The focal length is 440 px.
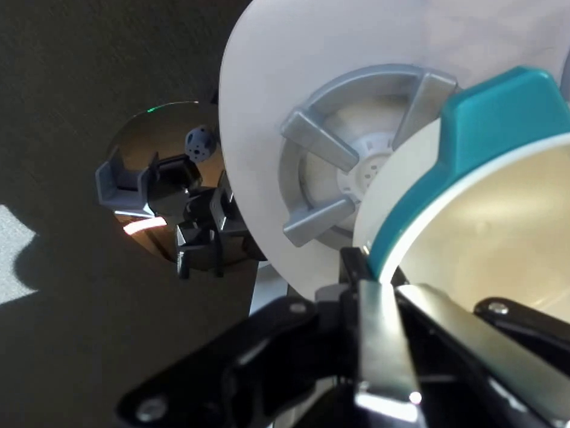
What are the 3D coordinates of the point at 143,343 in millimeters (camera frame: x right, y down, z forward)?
(-613, 564, 1922)

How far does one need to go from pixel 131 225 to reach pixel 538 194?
947 millimetres

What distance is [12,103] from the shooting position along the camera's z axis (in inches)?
49.89

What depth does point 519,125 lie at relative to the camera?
0.396 ft

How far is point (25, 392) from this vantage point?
2.267 metres

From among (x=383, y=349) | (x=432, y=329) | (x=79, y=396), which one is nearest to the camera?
(x=383, y=349)

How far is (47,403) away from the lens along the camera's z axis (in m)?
2.311

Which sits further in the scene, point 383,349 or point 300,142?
point 300,142

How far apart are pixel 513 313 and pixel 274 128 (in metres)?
0.186

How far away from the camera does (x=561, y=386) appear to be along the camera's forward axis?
79 mm

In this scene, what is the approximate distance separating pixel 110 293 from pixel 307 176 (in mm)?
1650

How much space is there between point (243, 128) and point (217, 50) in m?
0.924

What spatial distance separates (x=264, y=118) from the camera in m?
0.270

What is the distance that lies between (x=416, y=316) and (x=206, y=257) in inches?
36.05

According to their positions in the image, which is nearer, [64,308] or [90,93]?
[90,93]

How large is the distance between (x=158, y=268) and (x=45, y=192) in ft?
1.483

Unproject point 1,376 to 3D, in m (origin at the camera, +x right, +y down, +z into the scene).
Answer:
(-1.398, 0.801, 2.185)

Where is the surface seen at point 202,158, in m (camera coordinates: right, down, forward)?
(-0.157, -0.107, 0.851)

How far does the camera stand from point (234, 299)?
168.4cm

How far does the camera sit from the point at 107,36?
1122 millimetres

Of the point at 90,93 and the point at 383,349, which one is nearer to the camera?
the point at 383,349

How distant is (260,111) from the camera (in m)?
0.267

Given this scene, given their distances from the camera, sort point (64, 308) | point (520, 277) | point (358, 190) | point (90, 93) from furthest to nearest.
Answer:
1. point (64, 308)
2. point (90, 93)
3. point (358, 190)
4. point (520, 277)
